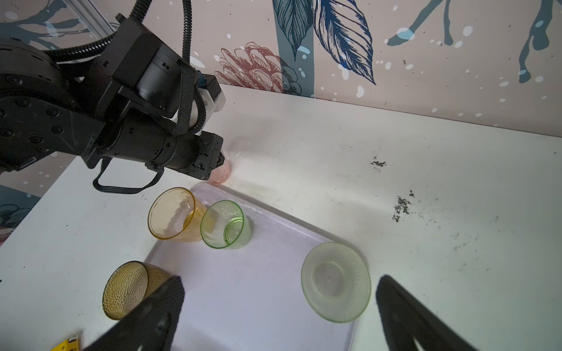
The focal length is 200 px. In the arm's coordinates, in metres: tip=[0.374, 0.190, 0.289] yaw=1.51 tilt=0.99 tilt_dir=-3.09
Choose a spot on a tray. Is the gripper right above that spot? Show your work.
Tray: pixel (246, 309)
Going straight down, the gripper lands at: (301, 288)
Gap right in the picture ≈ -0.100 m
Gap up in the picture ≈ -0.026 m
Picture right, in the arm's axes = (cos(yaw), sin(yaw)) = (cos(1.51), sin(1.51)) = (0.061, 0.998)
Picture up, in the arm's axes = (-sin(yaw), cos(yaw)) = (-0.998, 0.061)
Move = gap right × picture right + gap up × picture up = -0.100 × (0.061, 0.998) + (-0.026) × (-0.998, 0.061) = (0.020, -0.101) m
Target = tip + move = (0.374, 0.190) + (0.020, -0.101) = (0.394, 0.089) m
Distance to move = √(0.020² + (-0.101)²) = 0.103 m
Lined up (within 0.02 m)? 0.103 ≥ 0.02, so no
